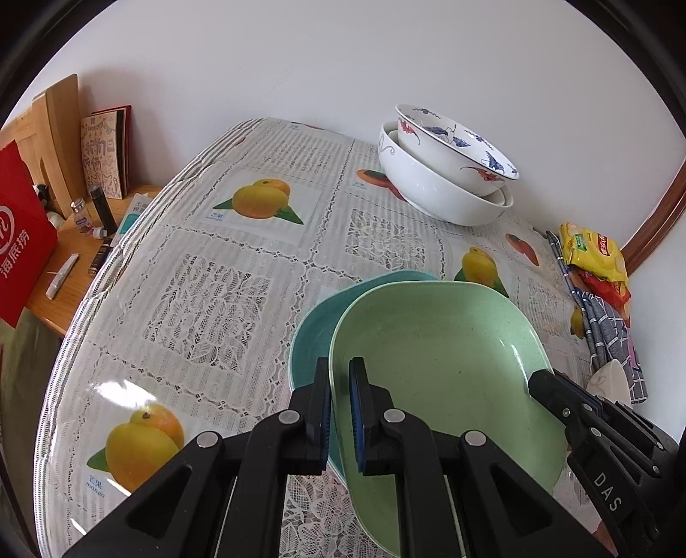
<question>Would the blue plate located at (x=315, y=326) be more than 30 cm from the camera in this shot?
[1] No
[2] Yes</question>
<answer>[1]</answer>
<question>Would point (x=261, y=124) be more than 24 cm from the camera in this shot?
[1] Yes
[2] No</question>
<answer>[1]</answer>
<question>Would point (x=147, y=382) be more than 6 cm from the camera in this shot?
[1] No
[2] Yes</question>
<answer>[2]</answer>
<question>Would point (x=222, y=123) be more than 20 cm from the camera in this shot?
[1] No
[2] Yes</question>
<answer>[2]</answer>
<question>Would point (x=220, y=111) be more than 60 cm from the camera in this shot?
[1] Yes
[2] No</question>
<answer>[2]</answer>
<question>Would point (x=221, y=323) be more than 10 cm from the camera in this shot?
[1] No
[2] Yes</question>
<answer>[2]</answer>
